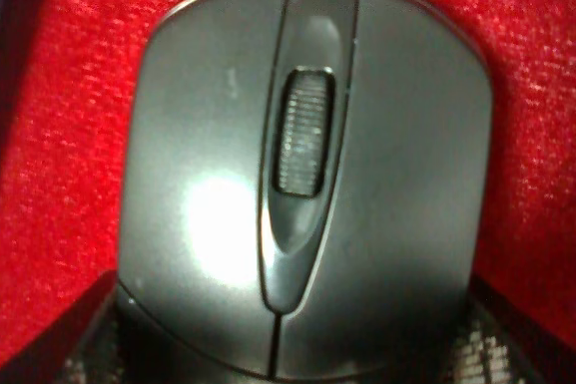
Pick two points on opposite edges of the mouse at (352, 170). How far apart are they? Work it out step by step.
Actual span ~ 5.7 cm
Edges: (128, 140), (483, 188)
Span in the image = sqrt((483 - 128)**2 + (188 - 140)**2) = 358 px
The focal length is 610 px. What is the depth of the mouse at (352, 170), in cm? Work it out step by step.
Depth = focal length * actual span / span in the image = 610 * 5.7 / 358 = 9.7 cm
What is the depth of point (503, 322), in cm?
10.0
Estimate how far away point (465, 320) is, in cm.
11.4
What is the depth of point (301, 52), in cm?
9.4
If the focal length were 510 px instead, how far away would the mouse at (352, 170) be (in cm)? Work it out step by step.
Depth = focal length * actual span / span in the image = 510 * 5.7 / 358 = 8.1 cm
